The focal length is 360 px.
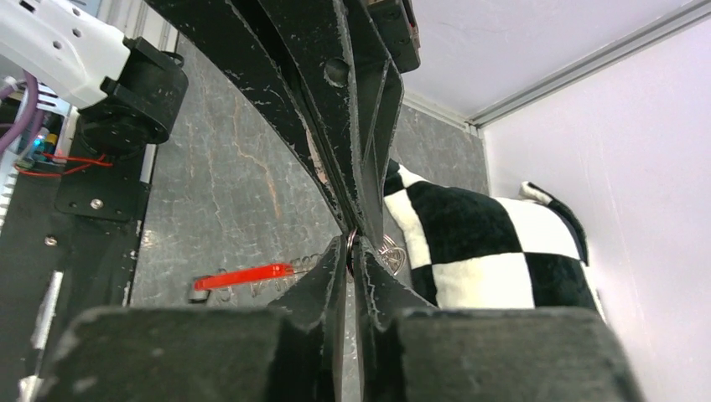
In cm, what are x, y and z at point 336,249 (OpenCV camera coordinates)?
(-0.6, 1.6, 12.5)

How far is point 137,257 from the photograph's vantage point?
15.90 inches

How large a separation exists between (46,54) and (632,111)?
0.860 meters

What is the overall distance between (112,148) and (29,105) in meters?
0.098

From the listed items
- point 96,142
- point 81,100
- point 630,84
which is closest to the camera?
point 81,100

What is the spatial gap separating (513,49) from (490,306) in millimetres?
509

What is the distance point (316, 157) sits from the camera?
134mm

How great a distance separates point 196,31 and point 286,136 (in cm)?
4.3

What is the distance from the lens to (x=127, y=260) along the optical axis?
39.5 centimetres

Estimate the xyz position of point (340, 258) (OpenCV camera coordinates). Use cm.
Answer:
(-0.4, 1.8, 11.5)

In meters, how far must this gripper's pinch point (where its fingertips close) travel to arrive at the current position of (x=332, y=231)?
0.421

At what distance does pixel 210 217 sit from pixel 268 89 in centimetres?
38.1

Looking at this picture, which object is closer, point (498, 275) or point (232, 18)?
point (232, 18)

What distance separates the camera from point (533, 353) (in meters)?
0.031

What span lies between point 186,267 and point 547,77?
0.807 metres

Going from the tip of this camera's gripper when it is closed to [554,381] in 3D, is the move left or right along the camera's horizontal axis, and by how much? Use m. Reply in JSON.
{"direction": "right", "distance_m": 0.018}

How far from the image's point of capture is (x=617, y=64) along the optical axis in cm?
71.0

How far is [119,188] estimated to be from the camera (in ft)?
1.316

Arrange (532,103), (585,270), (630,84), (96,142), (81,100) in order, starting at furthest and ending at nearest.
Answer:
(532,103) > (630,84) > (585,270) > (96,142) > (81,100)

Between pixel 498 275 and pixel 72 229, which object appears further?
pixel 498 275

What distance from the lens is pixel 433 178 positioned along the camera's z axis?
75.2cm

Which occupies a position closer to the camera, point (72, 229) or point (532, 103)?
point (72, 229)

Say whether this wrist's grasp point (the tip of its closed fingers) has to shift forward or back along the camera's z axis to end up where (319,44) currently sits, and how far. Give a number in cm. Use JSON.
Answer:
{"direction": "back", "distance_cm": 4.5}

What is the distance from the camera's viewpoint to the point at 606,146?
705 mm

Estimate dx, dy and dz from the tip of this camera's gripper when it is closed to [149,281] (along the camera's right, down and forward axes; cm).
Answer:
(-22.7, 7.2, 25.4)

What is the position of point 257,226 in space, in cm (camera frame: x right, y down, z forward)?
(-13.2, 3.3, 49.7)

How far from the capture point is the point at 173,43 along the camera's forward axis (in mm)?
492
